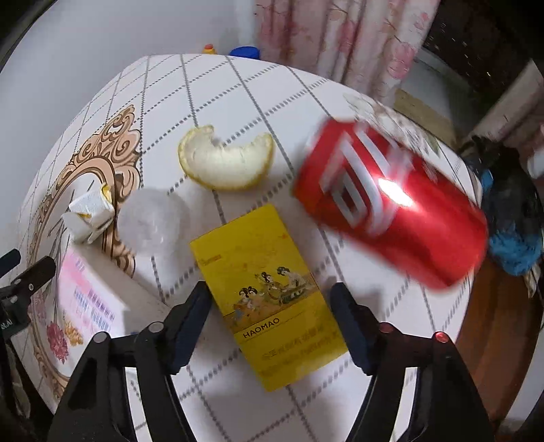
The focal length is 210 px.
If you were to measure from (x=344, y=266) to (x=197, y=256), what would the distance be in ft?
0.263

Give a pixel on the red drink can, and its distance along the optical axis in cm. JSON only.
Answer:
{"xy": [391, 207], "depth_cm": 6.6}

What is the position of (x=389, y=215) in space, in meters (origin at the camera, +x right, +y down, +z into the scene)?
(0.043, -0.005, 0.068)

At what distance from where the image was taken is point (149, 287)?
111mm

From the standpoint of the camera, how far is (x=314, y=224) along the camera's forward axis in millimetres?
120

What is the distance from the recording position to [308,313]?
96 millimetres

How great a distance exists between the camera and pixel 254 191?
0.417ft

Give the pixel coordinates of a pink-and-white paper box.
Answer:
(87, 296)

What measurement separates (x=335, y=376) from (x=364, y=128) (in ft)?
0.421

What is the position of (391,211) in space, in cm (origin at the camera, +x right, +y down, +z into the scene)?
(4.4, -0.7, 6.7)

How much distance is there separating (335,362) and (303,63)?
2.579ft

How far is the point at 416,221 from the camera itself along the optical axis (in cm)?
6.3

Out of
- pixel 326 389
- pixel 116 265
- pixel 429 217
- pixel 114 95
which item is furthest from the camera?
pixel 114 95

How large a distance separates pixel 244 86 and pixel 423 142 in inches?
6.76

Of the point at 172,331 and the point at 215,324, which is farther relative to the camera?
the point at 215,324

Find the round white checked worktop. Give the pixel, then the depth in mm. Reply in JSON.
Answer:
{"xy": [218, 88], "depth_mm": 158}

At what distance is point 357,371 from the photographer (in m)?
0.095

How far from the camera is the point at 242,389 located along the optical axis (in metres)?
0.094

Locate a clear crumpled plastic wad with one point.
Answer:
(153, 221)

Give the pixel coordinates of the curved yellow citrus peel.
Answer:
(226, 165)

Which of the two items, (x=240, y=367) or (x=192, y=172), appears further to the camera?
(x=192, y=172)

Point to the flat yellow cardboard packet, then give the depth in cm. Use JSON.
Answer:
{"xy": [269, 292], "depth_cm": 9.8}

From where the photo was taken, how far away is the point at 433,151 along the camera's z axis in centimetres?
13.7
